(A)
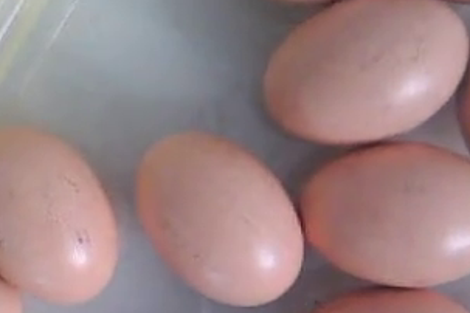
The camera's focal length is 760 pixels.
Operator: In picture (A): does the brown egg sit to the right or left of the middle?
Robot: right
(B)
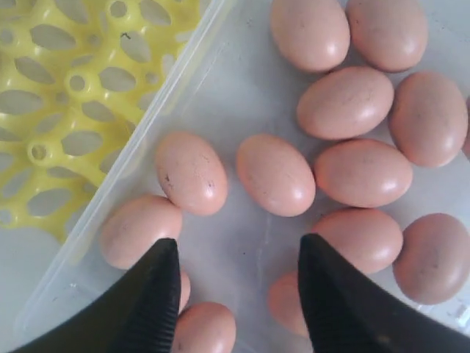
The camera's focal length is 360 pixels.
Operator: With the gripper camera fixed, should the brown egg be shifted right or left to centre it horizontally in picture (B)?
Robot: left
